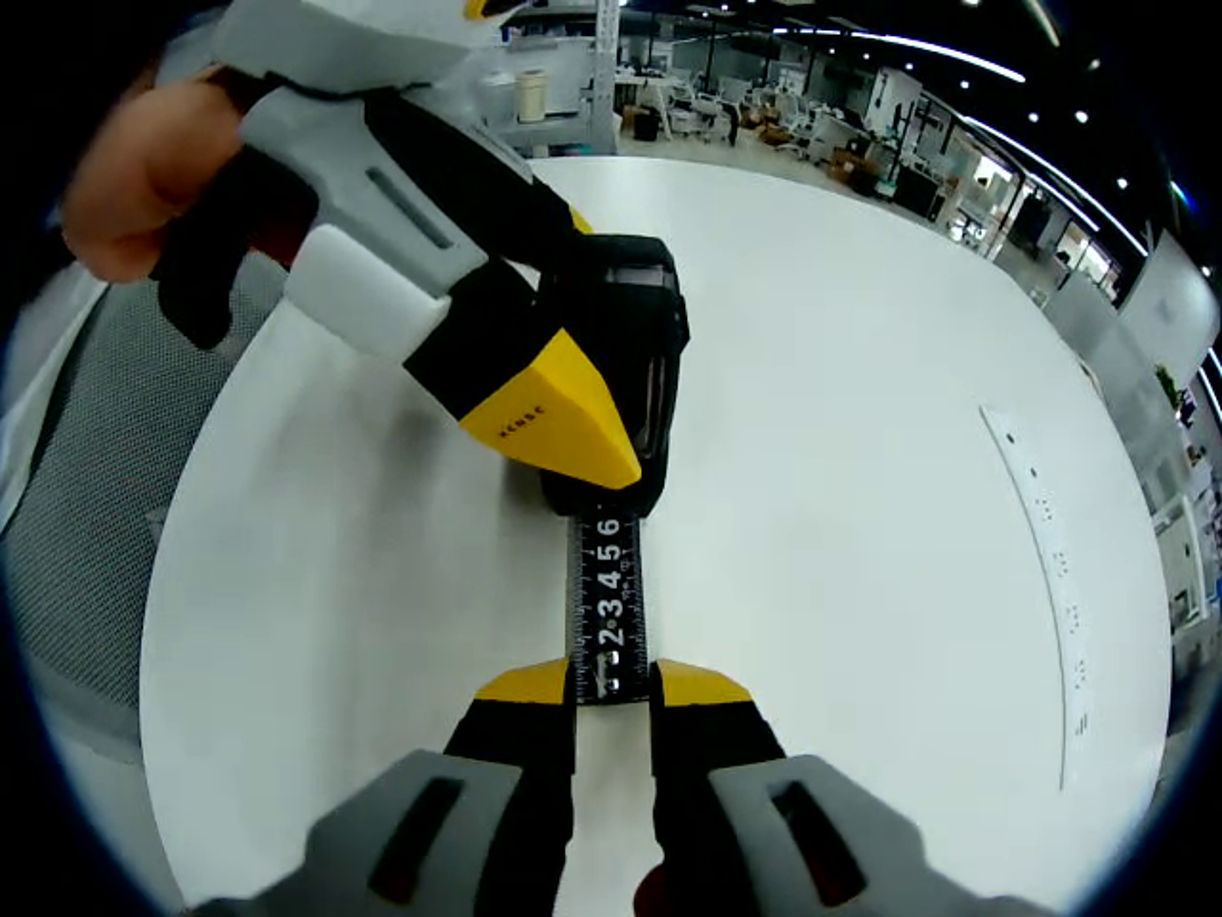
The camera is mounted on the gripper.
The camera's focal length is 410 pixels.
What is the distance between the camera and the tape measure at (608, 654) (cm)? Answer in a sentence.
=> From the lens, the tape measure at (608, 654) is about 11.3 cm away.
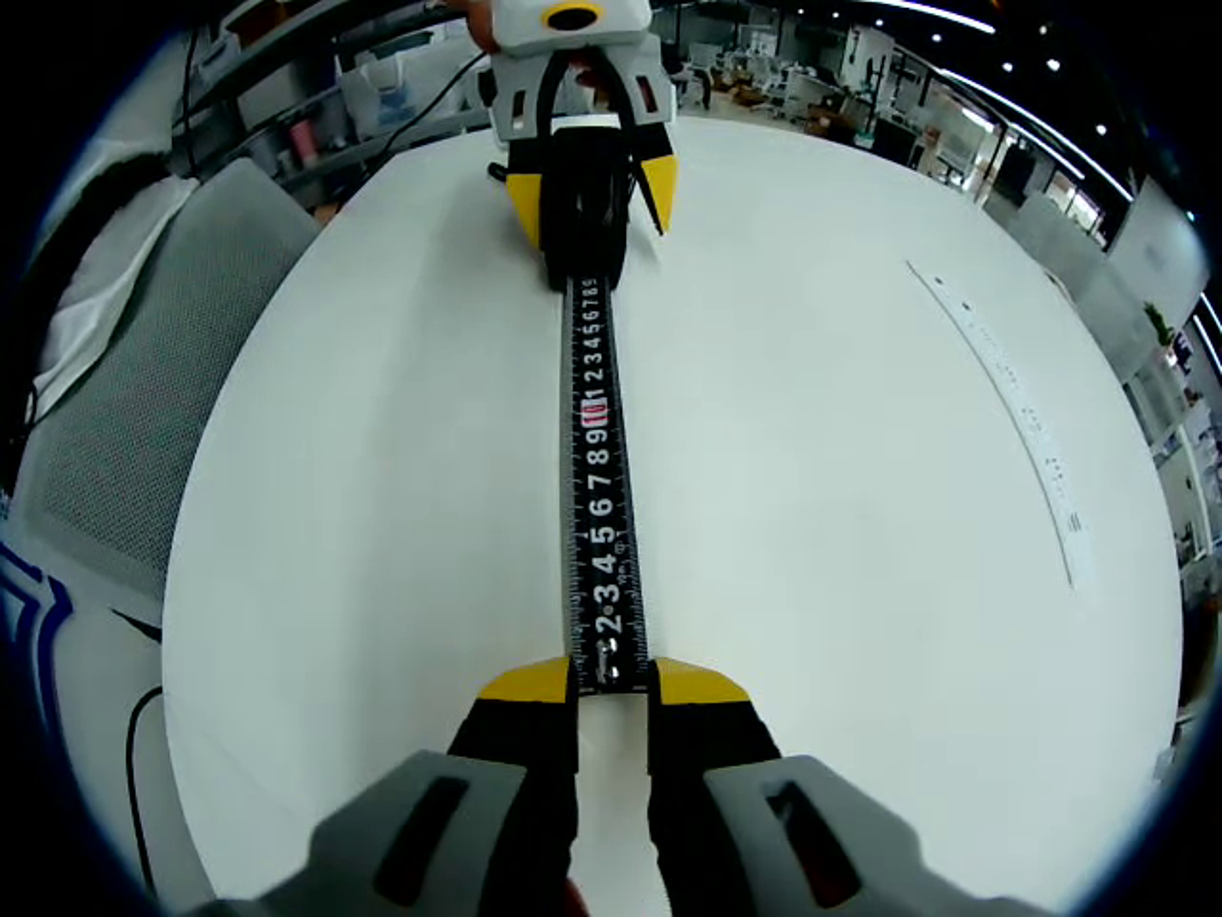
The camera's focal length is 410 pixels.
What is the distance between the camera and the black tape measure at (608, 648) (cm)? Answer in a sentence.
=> From the lens, the black tape measure at (608, 648) is about 11.6 cm away.
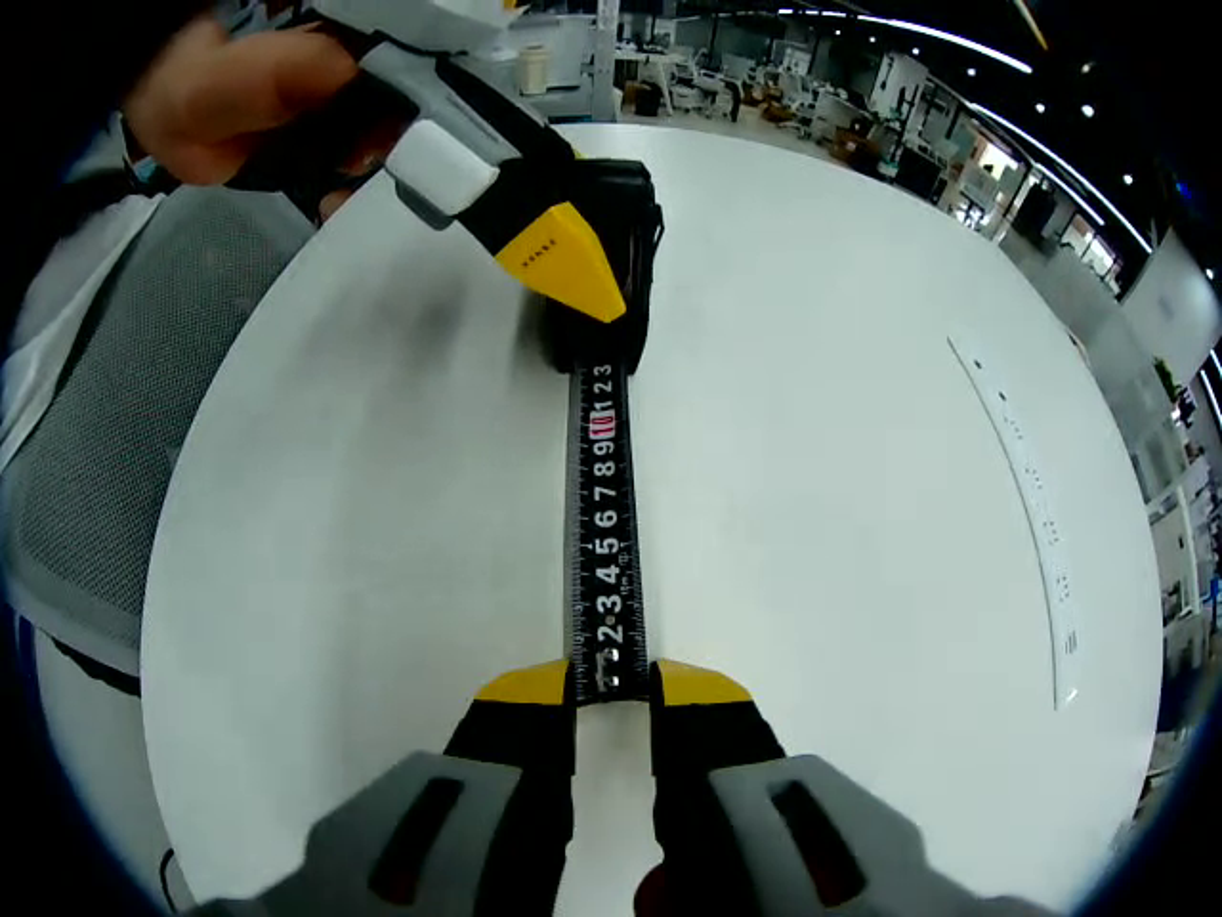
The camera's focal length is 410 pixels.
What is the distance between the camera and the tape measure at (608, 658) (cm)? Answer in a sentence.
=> From the lens, the tape measure at (608, 658) is about 11.3 cm away.
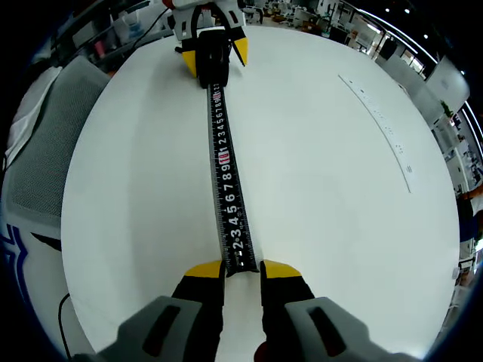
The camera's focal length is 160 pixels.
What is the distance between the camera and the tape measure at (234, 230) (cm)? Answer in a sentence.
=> From the lens, the tape measure at (234, 230) is about 12.5 cm away.
